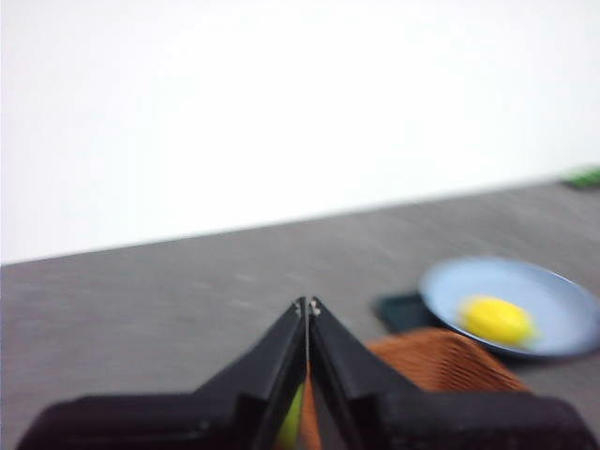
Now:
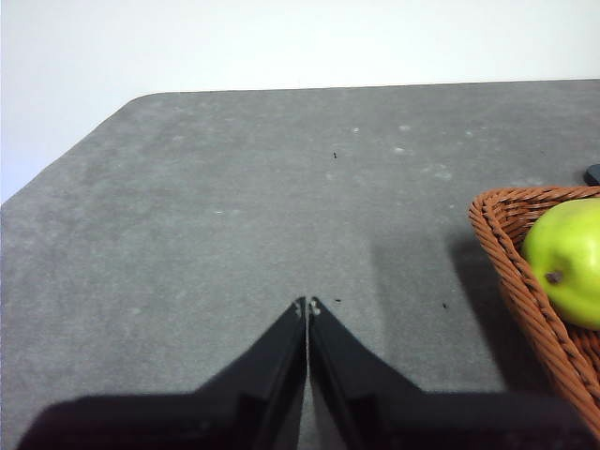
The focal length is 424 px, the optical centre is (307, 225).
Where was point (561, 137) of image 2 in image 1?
[359, 269]
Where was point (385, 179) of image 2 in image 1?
[229, 338]
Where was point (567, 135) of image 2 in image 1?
[364, 266]
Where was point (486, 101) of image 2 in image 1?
[306, 238]
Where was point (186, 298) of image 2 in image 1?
out of view
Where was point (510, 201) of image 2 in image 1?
hidden
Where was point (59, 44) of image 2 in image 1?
out of view
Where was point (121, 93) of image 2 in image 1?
out of view
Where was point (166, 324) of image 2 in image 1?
out of view
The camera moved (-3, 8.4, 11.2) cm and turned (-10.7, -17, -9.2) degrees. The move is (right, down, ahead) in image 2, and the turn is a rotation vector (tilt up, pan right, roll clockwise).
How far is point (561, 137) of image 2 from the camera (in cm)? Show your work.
In image 1: (359, 269)
Lens distortion: small
Without the rotation = (359, 269) rotated by (10.7, 17, 9.2) degrees = (493, 209)
Shift in y = 209 - 137 = 72 px
Pixels from centre = 209 - 225 = -16 px
Depth = (focal length · move down - pixels from centre · move ahead) / shift = (424 · 8.4 - (-16) · 11.2) / 72 = (3561.6 - (-179.2)) / 72 = 3740.8 / 72 = 52.0 cm
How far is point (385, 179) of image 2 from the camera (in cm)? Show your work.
In image 1: (229, 338)
Lens distortion: small
Without the rotation = (229, 338) rotated by (10.7, 17, 9.2) degrees = (346, 252)
Shift in y = 252 - 179 = 73 px
Pixels from centre = 252 - 225 = 27 px
Depth = (focal length · move down - pixels from centre · move ahead) / shift = (424 · 8.4 - 27 · 11.2) / 73 = (3561.6 - 302.4) / 73 = 3259.2 / 73 = 44.6 cm
